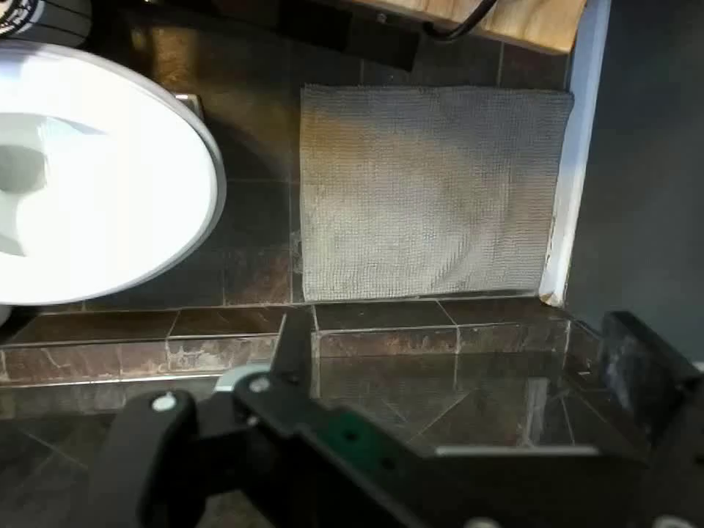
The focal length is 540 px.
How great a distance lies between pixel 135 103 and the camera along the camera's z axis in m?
0.754

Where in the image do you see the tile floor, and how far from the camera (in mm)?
(257, 239), 1221 mm

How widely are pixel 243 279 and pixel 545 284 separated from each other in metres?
0.729

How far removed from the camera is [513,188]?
1.242 m

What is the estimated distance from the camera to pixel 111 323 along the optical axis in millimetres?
1146

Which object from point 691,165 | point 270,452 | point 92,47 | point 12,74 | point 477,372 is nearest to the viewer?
point 270,452

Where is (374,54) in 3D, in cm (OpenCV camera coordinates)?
(4.6, -42.9, 110.3)

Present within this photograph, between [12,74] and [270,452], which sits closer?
[270,452]

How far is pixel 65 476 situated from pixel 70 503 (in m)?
0.077

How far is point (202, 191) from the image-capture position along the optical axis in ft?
2.677

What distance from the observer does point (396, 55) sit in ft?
3.640

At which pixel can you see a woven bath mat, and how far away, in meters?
(432,193), 1.225 meters

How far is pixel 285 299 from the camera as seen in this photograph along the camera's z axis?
127.0 cm

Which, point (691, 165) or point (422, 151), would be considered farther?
point (422, 151)

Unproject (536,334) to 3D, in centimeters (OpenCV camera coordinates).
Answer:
(41.1, 15.6, 119.5)

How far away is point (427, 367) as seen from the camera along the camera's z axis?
1.196 meters

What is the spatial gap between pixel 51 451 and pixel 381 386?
30.37 inches

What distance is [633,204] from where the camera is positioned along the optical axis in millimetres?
1007

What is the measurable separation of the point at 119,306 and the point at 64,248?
0.370 m
